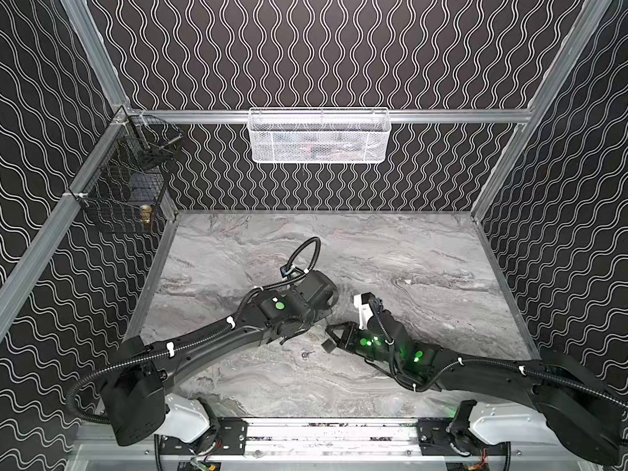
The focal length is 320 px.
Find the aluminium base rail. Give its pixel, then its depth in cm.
(314, 439), 76.9 cm
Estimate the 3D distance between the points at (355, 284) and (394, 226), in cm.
30.9
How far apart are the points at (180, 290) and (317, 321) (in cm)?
52.2
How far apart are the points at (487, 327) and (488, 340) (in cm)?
4.0
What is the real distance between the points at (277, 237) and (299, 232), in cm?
8.3
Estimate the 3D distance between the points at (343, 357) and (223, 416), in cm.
34.0
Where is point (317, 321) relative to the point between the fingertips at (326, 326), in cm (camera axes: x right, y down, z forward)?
-2.6, -3.7, -9.6
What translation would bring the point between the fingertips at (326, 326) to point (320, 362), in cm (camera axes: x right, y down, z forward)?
-1.5, 11.2, 6.3
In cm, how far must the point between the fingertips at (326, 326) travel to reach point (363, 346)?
13.1
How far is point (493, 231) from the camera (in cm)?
117.6
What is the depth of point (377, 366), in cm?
69.1
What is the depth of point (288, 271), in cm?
70.7
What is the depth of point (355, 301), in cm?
77.6
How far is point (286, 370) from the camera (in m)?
0.858
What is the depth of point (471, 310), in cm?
97.0
